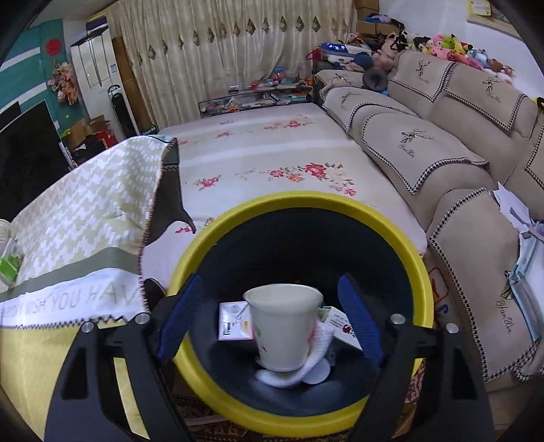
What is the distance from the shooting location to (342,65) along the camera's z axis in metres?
1.479

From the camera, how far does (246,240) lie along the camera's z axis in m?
0.238

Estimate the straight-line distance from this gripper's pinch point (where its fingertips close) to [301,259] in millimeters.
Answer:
147

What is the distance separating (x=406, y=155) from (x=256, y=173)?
780mm

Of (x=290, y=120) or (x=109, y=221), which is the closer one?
(x=109, y=221)

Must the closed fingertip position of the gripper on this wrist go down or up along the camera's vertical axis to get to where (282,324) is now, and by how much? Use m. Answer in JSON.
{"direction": "down", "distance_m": 0.058}

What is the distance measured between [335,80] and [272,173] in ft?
3.884

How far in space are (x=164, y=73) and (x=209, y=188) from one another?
208.5 cm

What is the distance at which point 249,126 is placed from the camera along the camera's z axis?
1.647m

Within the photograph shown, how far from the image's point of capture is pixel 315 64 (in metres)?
1.819

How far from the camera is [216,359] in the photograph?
0.174 meters

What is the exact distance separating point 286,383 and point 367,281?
155 mm

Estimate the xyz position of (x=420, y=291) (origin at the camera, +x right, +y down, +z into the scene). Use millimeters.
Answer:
(131, 60, 139)

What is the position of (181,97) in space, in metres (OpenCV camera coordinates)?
(-1.126, -1.598, 2.139)

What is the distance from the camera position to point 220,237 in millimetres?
216

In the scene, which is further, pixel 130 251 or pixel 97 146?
pixel 97 146

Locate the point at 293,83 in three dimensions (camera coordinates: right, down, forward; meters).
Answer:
(0.270, -1.621, 2.023)

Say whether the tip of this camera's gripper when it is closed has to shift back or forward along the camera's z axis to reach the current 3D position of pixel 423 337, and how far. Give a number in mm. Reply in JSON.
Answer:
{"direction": "back", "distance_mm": 72}

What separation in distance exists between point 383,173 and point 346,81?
1057mm

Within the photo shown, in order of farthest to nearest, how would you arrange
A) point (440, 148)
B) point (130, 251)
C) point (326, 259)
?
point (440, 148), point (326, 259), point (130, 251)

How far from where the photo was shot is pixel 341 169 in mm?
1080

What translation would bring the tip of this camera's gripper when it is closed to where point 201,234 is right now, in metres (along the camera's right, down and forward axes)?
(-0.071, -0.025, 0.078)

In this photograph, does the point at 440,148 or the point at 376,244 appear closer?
the point at 376,244

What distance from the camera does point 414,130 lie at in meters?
0.768

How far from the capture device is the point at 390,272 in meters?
0.186

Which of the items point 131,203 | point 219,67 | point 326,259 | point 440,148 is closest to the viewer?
point 131,203

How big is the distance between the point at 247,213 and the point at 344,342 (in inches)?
7.10
